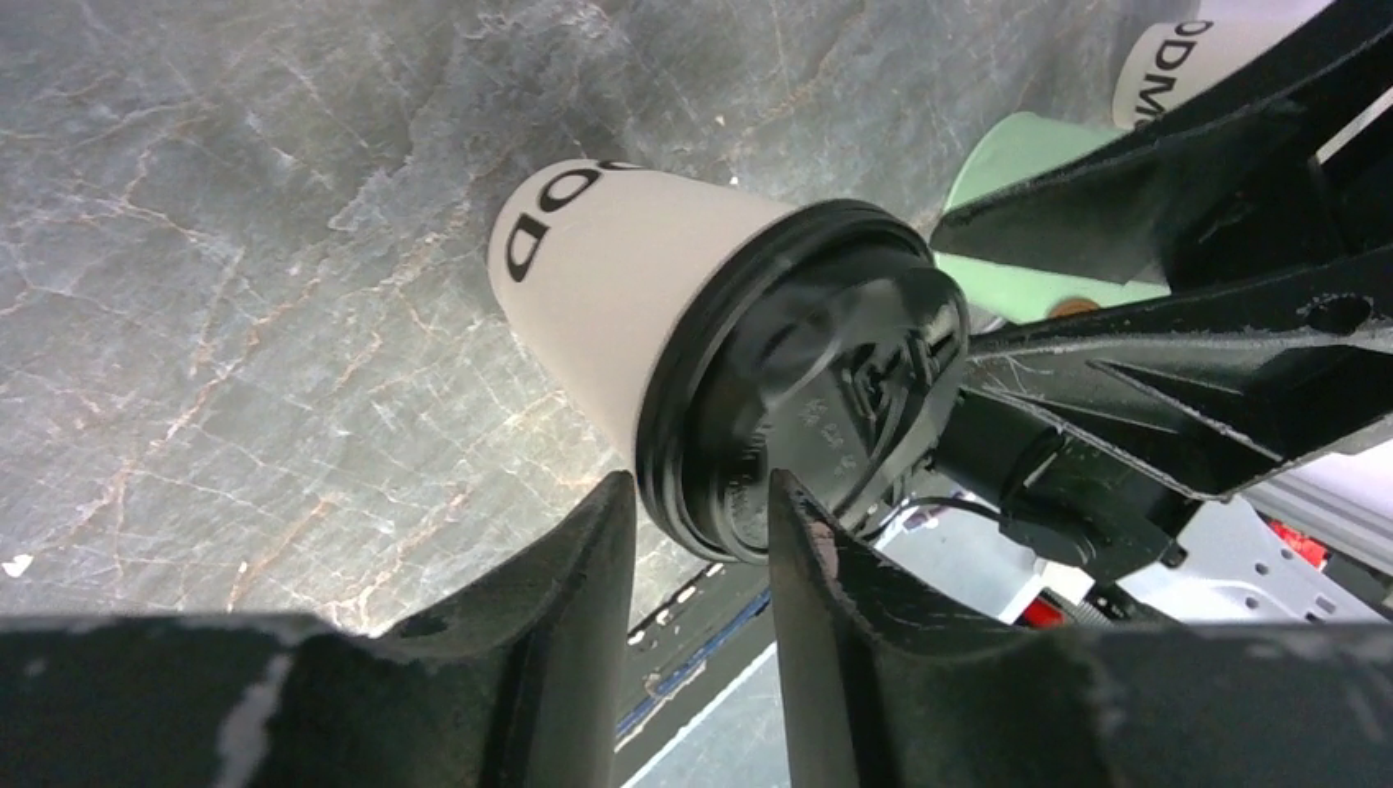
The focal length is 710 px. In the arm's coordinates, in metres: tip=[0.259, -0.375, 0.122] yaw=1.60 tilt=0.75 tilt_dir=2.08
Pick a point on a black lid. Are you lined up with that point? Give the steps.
Black lid: pixel (810, 365)
Going straight down, the gripper lands at: (698, 484)
Offset right in the picture ≈ 0.017 m
Offset up in the picture ≈ 0.029 m
Picture right, in the arm's axes = (cos(yaw), sin(yaw)) = (cos(1.60), sin(1.60)) = (-0.029, 1.000)
Picture up, in the arm's axes = (-sin(yaw), cos(yaw)) = (-1.000, -0.029)
Move = offset right · picture right + offset up · picture up = 0.017 · (-0.029, 1.000) + 0.029 · (-1.000, -0.029) = (-0.029, 0.016) m
Goal = tip + move = (0.259, -0.375) + (-0.029, 0.016) = (0.230, -0.359) m
Length of the move = √((-0.029)² + 0.016²) = 0.033 m
Lined up (within 0.02 m)? 0.033 ≥ 0.02, so no
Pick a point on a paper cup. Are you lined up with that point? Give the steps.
Paper cup: pixel (1186, 53)
Going straight down, the gripper lands at: (698, 484)
Offset right in the picture ≈ 0.418 m
Offset up in the picture ≈ 0.046 m
Picture right, in the arm's axes = (cos(yaw), sin(yaw)) = (cos(1.60), sin(1.60)) = (-0.029, 1.000)
Picture up, in the arm's axes = (-sin(yaw), cos(yaw)) = (-1.000, -0.029)
Move = offset right · picture right + offset up · picture up = 0.418 · (-0.029, 1.000) + 0.046 · (-1.000, -0.029) = (-0.058, 0.417) m
Goal = tip + move = (0.259, -0.375) + (-0.058, 0.417) = (0.201, 0.042) m
Length of the move = √((-0.058)² + 0.417²) = 0.421 m
Lined up (within 0.02 m)? 0.421 ≥ 0.02, so no
